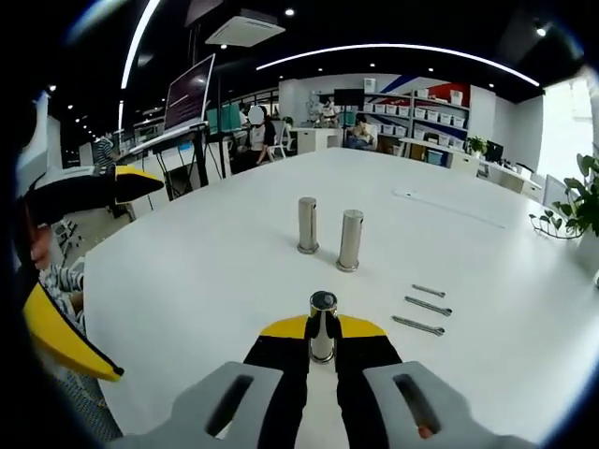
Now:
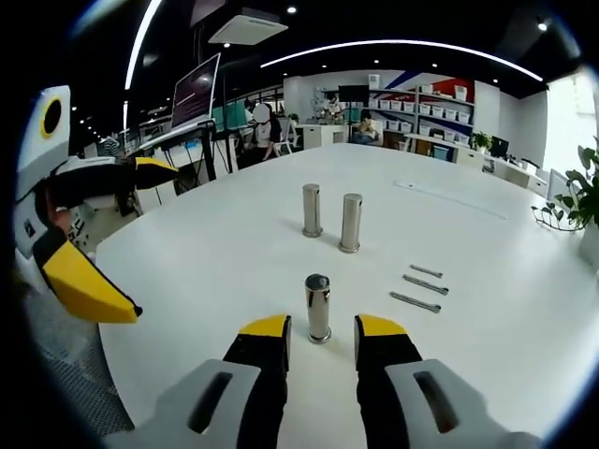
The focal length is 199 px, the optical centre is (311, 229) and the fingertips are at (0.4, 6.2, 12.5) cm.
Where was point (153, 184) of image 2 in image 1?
[135, 196]
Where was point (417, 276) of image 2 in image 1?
[419, 296]
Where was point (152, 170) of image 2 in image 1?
[133, 181]
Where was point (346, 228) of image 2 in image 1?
[345, 246]
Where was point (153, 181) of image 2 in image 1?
[135, 192]
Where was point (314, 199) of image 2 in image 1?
[310, 214]
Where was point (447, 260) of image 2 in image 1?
[449, 277]
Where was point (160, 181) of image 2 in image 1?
[143, 192]
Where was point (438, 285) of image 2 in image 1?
[441, 306]
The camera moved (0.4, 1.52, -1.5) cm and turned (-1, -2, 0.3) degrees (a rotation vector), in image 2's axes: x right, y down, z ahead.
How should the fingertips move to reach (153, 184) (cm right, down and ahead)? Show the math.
In image 1: (135, 196)
Lens distortion: too large to triangulate
Depth by eye ≈ 14.2 cm
Right of the camera ≈ -15.2 cm
Down from the camera ≈ -4.3 cm
From the fingertips = (right, down, depth) - fingertips = (-15.2, -4.3, 14.2) - (0.4, 6.2, 12.5) = (-15.6, -10.5, 1.7) cm
Between the fingers? no
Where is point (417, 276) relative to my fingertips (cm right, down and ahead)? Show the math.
In image 1: (419, 296)
Lens distortion: too large to triangulate
Depth by eye ≈ 18.3 cm
Right of the camera ≈ 11.0 cm
Down from the camera ≈ 4.9 cm
From the fingertips = (right, down, depth) - fingertips = (11.0, 4.9, 18.3) - (0.4, 6.2, 12.5) = (10.6, -1.3, 5.8) cm
Between the fingers? no
